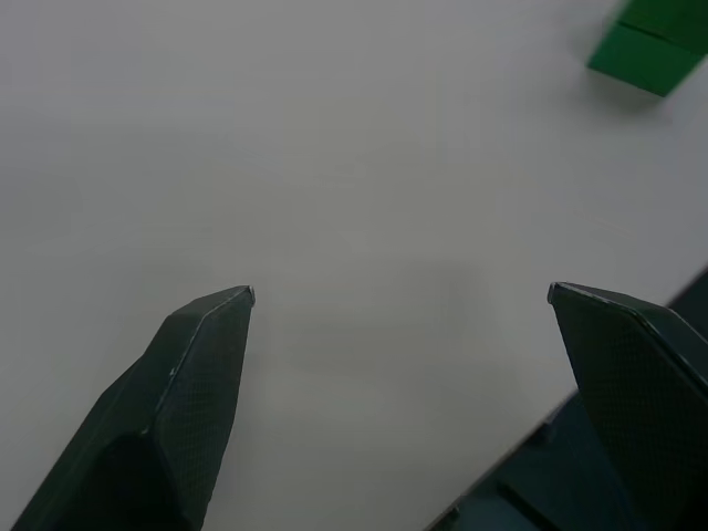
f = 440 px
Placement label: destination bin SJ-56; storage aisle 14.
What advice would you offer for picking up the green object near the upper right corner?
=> Hold it by two opposite sides.
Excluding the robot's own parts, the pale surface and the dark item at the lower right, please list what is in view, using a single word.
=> Block
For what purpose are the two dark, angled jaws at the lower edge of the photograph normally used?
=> Gripping and holding objects
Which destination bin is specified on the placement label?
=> Bin SJ-56
How far does the camera sit from the green cube near (648,48), in millimeters?
=> About 152 mm.
